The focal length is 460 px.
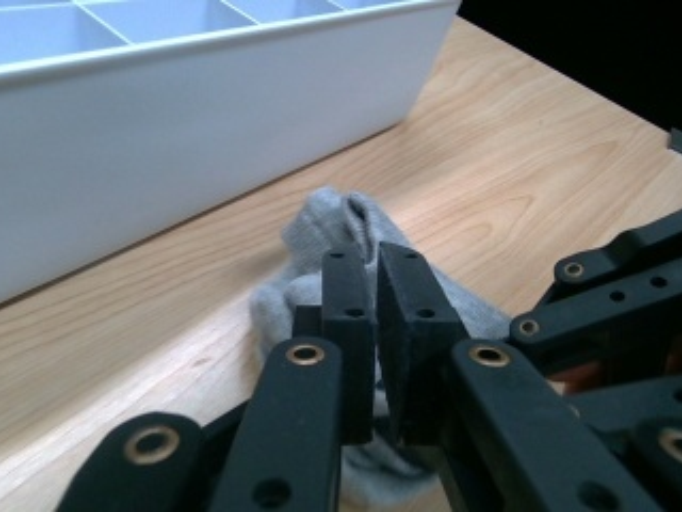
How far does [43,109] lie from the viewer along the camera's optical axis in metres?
0.11

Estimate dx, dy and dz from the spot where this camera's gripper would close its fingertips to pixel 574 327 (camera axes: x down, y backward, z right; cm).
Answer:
(1.1, -0.6, 5.4)

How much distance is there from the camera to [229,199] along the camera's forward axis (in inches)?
7.73

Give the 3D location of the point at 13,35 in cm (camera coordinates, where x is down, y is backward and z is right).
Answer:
(-7.8, -15.9, -11.6)

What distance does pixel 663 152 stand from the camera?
14.68 inches

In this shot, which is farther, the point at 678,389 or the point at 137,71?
the point at 137,71

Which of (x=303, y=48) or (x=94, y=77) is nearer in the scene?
(x=94, y=77)

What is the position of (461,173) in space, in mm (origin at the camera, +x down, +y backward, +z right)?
(-47, -270, 69)

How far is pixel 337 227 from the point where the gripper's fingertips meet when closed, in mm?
50

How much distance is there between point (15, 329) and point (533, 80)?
42.2cm

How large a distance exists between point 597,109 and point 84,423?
43.5cm

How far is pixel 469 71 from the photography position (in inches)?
15.18

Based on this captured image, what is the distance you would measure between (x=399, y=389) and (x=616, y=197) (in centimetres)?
28.4

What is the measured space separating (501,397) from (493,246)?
0.18 metres

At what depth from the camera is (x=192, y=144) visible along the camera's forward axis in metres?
0.15

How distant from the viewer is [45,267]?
143 mm

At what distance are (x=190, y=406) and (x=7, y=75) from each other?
3.82 inches

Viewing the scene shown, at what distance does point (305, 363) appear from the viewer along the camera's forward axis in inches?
2.60

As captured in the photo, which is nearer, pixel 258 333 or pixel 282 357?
pixel 282 357

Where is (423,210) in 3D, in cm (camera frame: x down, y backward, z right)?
(-2.3, -23.5, 4.1)

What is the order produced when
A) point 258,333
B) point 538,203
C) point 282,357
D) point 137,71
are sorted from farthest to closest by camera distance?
point 538,203 > point 258,333 > point 137,71 > point 282,357

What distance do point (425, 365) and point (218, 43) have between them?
110mm

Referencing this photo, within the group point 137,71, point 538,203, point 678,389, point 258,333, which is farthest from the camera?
point 538,203

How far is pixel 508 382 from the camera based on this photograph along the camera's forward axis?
0.207ft

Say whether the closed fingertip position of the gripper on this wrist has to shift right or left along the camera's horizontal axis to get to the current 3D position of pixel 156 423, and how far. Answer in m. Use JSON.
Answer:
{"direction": "left", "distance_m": 0.029}

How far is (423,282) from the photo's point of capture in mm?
87

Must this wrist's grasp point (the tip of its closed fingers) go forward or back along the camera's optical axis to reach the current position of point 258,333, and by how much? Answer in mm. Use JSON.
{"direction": "forward", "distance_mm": 40}
